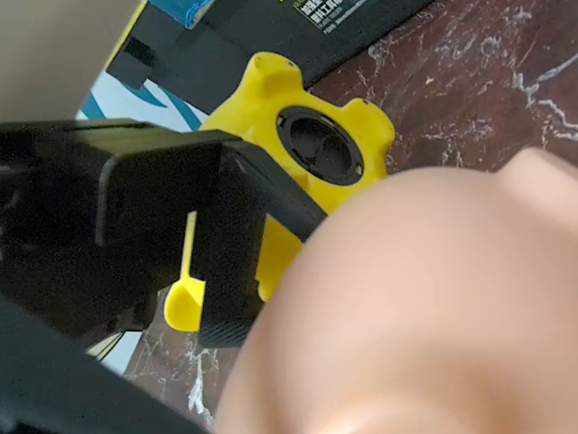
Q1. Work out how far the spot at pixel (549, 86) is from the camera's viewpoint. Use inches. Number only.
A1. 8.7

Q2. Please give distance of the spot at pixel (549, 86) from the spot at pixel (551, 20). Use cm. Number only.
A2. 4.1

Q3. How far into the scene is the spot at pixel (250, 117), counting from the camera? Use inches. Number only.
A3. 9.5

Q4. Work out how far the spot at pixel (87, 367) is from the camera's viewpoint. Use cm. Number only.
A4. 8.0

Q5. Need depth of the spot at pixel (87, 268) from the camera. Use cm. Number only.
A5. 14.9

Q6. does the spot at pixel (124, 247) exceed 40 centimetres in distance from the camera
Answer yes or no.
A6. No

